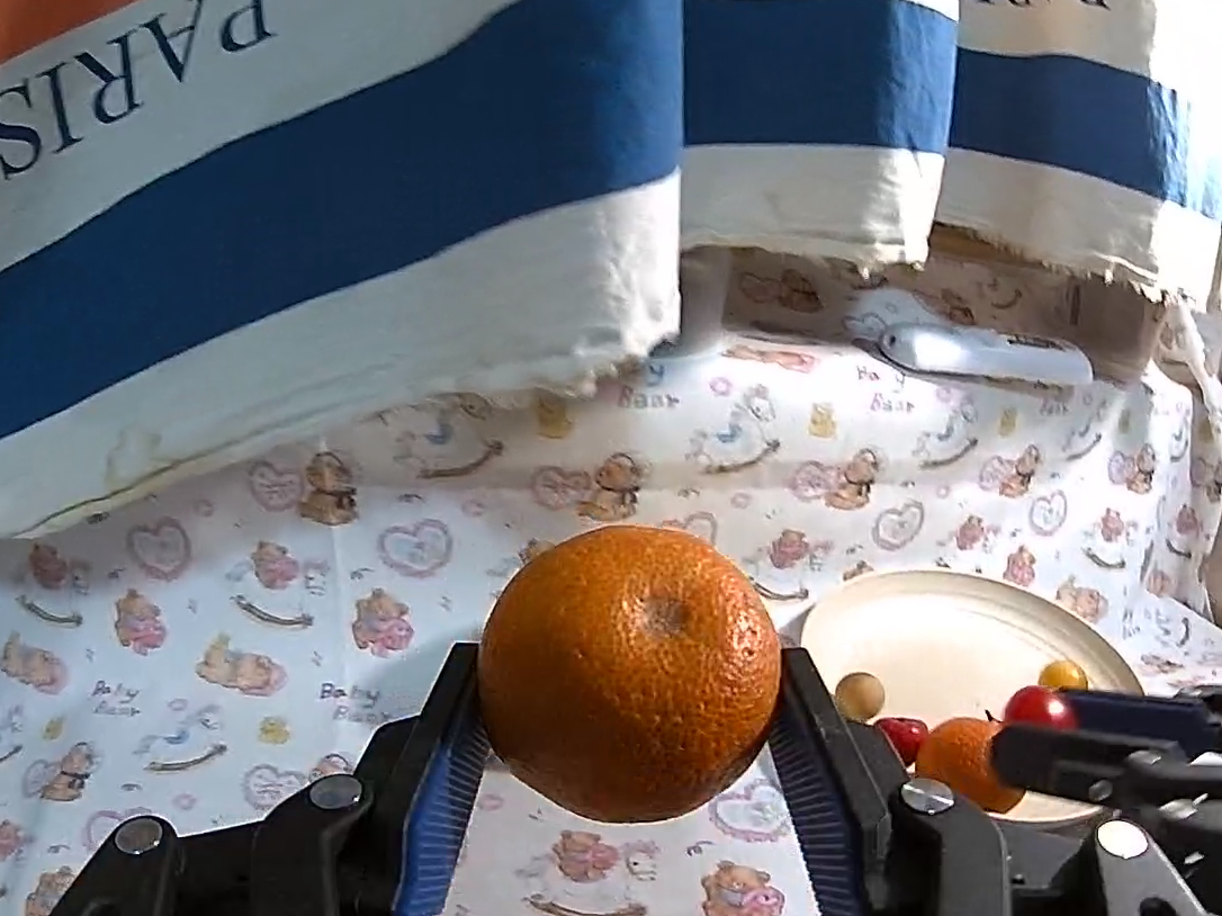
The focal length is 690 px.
Along the camera's axes, how far is it from the red tomato at (1035, 703) to the orange at (629, 657) in each of left/right, up/down and forward/back? Report lengths in centimetres.
Answer: 12.0cm to the left; 4.0cm up; 7.5cm back
Moving the orange at (629, 657) so it sits at the plate at (949, 643): farther from the camera, or closer to the camera?
Answer: farther
If the robot picked up the plate at (949, 643), would it need to carry it left or right to reach the orange at (629, 657)?
Answer: left
Hey, can you tell me if the orange at (629, 657) is wider than 3cm?
Answer: yes
